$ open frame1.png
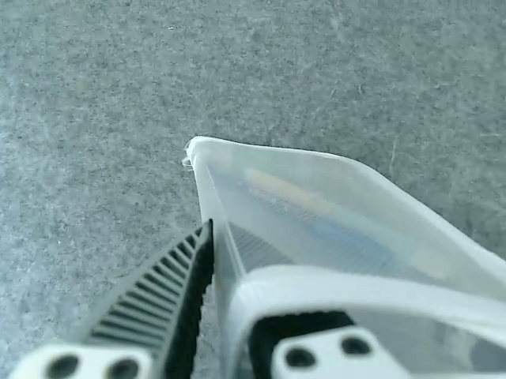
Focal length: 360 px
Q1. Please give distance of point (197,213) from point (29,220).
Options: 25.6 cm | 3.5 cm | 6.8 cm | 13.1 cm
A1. 13.1 cm

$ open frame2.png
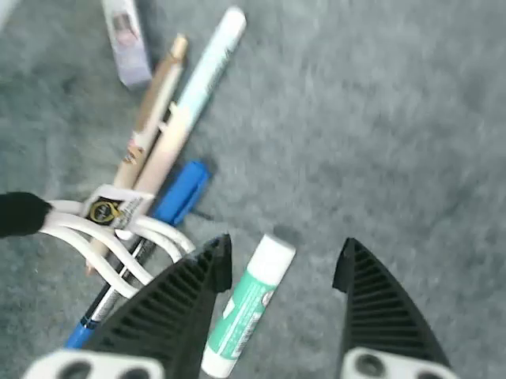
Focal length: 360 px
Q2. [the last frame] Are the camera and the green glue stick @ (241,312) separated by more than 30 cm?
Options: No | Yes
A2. No

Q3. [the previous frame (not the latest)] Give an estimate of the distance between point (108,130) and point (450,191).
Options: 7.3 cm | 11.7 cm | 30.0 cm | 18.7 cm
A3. 30.0 cm

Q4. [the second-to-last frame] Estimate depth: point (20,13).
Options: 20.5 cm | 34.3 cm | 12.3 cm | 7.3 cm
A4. 34.3 cm

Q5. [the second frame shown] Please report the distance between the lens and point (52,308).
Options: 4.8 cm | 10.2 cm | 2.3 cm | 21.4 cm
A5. 21.4 cm

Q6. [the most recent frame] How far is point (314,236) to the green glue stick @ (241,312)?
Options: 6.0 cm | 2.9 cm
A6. 6.0 cm

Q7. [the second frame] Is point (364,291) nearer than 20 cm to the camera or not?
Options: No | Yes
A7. Yes

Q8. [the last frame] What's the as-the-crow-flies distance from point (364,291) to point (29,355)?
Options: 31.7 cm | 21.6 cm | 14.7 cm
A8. 21.6 cm

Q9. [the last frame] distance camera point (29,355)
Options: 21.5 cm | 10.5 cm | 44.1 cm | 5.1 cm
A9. 21.5 cm

